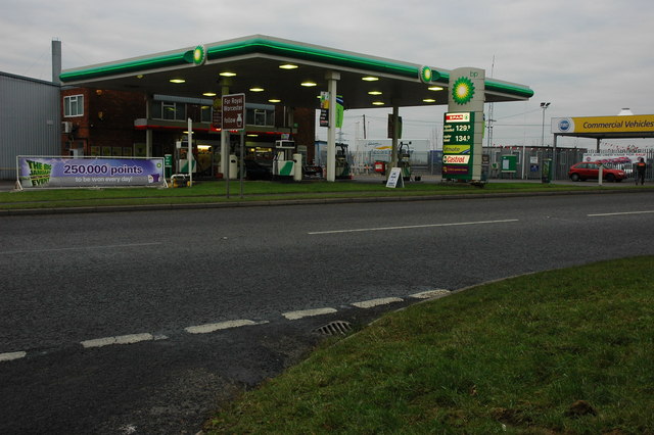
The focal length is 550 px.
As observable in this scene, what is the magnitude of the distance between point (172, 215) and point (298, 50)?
11521 mm

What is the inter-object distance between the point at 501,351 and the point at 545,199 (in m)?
17.7

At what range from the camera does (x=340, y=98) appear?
26406mm

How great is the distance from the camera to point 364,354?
12.6 ft

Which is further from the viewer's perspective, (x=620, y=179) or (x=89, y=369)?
(x=620, y=179)

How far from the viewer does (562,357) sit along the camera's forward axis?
334 centimetres

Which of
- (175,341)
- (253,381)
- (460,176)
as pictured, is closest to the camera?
(253,381)

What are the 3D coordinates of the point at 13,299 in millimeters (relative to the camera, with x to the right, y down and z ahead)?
(-3200, 840, 5668)

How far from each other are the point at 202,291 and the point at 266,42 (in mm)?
17235

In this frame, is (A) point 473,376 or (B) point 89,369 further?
(B) point 89,369

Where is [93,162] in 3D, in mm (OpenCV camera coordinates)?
(-8700, -2037, 20672)

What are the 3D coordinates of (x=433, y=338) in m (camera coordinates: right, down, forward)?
(0.78, 0.89, 4.07)

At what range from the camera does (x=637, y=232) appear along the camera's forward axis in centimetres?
1096

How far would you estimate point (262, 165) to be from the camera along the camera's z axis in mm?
34812

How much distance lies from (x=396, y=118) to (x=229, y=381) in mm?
33717

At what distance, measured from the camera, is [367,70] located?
84.1 feet

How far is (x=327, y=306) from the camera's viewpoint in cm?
565

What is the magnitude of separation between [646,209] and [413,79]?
1472 centimetres

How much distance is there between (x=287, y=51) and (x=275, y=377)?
1994cm

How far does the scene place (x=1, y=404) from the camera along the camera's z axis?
3396 mm

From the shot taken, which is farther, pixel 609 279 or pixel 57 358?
pixel 609 279

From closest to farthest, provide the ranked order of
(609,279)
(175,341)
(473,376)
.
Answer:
(473,376)
(175,341)
(609,279)

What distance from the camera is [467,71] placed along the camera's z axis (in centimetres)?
2617
